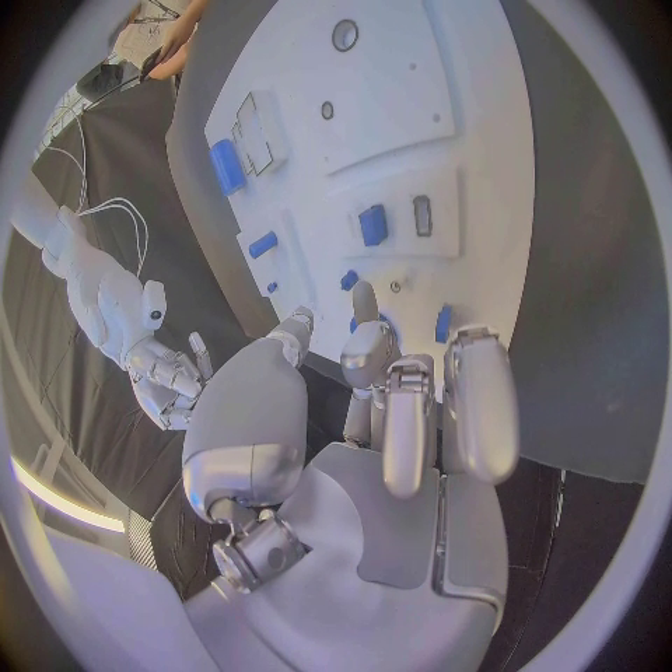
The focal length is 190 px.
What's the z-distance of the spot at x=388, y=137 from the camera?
Approximately 10.1cm
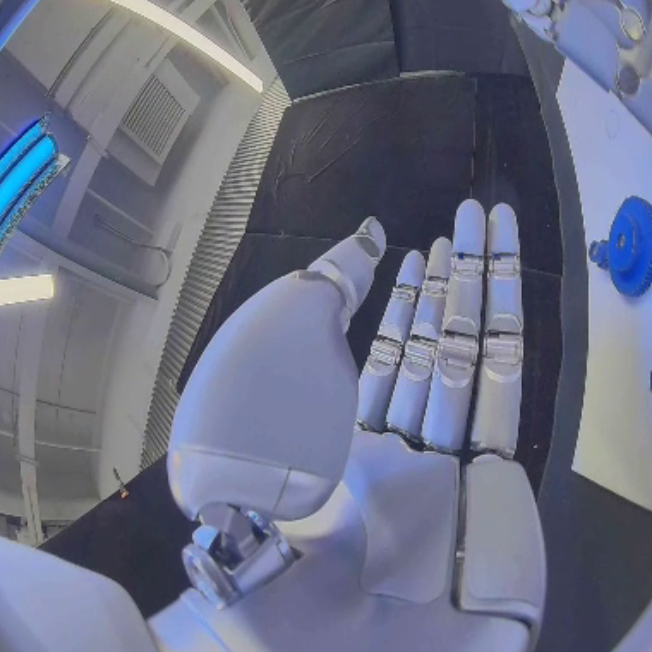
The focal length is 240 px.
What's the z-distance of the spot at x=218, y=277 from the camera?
Approximately 117.8cm
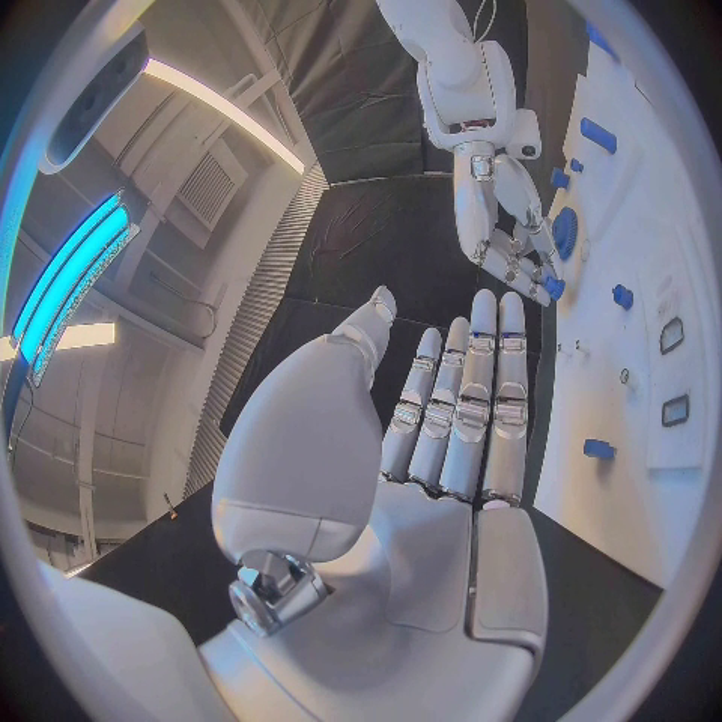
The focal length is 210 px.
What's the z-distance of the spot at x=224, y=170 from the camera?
Approximately 147.3cm
